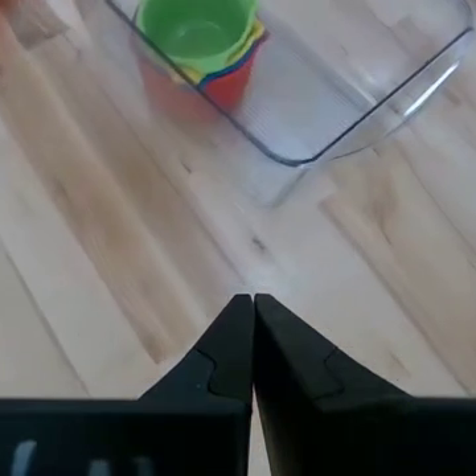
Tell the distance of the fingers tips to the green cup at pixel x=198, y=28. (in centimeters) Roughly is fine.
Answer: Approximately 24 cm.
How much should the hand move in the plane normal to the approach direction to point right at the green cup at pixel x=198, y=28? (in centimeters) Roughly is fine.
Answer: Left 2 cm and up 9 cm.
